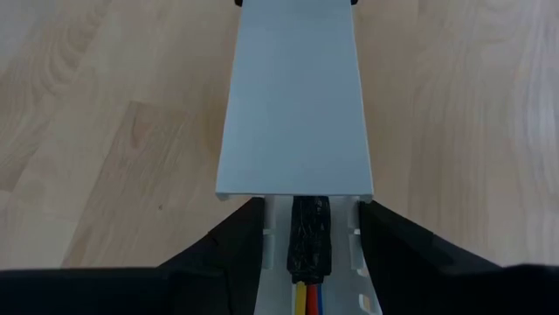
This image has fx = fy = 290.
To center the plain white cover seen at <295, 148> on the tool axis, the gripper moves 0 inches left and 1 inch up.
